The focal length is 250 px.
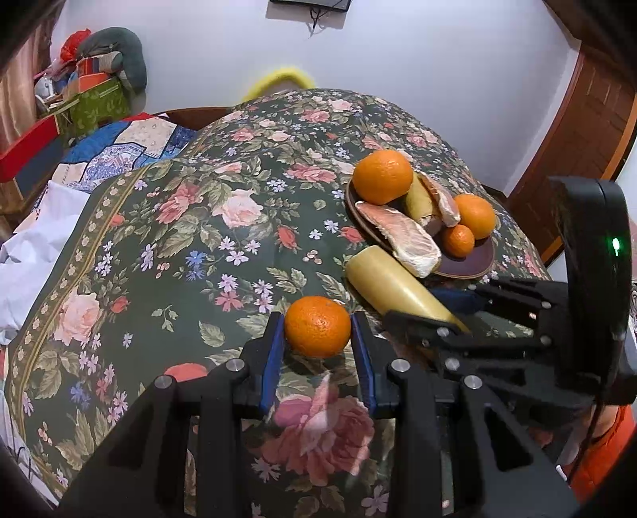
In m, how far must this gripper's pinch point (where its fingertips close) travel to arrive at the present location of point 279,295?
0.04

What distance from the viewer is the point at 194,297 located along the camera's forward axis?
5.46 inches

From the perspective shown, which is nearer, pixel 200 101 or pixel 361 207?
pixel 361 207

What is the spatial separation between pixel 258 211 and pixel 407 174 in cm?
15.2

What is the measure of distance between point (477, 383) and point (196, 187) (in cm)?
25.2

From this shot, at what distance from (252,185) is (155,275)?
0.13 meters

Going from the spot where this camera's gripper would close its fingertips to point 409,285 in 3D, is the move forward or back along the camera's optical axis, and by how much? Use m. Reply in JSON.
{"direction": "forward", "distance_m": 0.029}

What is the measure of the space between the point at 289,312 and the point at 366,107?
588 mm

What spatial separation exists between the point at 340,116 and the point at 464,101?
1417 millimetres

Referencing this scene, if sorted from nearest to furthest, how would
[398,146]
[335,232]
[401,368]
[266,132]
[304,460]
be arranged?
[401,368] → [304,460] → [335,232] → [266,132] → [398,146]

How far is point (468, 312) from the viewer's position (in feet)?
0.49

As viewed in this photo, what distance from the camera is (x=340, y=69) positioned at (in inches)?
42.66

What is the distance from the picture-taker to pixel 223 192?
8.07 inches

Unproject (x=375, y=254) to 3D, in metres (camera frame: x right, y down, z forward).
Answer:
(0.041, -0.002, 0.174)

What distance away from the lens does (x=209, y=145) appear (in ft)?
1.31

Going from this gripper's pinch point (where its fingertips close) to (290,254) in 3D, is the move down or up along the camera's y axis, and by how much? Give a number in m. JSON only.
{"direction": "up", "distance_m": 0.037}

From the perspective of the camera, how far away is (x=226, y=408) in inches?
2.23

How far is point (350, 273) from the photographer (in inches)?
7.09

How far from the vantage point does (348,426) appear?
0.368 feet

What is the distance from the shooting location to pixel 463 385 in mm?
62

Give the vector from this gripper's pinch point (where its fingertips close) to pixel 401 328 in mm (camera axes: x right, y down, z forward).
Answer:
(54, 11, 17)

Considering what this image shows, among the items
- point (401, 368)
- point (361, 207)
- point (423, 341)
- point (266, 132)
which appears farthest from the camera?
point (266, 132)

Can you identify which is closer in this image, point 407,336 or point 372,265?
point 407,336

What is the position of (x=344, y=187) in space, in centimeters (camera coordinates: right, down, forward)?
(3.0, -8.3, 28.4)

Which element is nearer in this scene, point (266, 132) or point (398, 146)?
point (266, 132)

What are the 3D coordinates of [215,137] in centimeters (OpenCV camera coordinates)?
(-20.9, -24.1, 41.9)

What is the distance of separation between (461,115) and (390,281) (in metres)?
1.80
